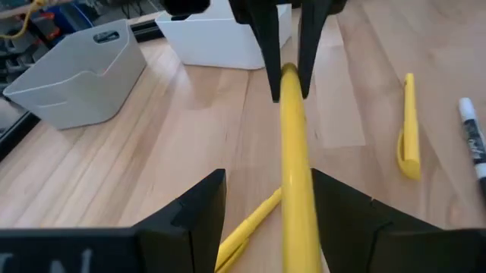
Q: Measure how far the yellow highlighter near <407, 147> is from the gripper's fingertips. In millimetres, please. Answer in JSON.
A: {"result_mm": 164}
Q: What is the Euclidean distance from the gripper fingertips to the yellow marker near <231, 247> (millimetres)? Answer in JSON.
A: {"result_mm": 108}
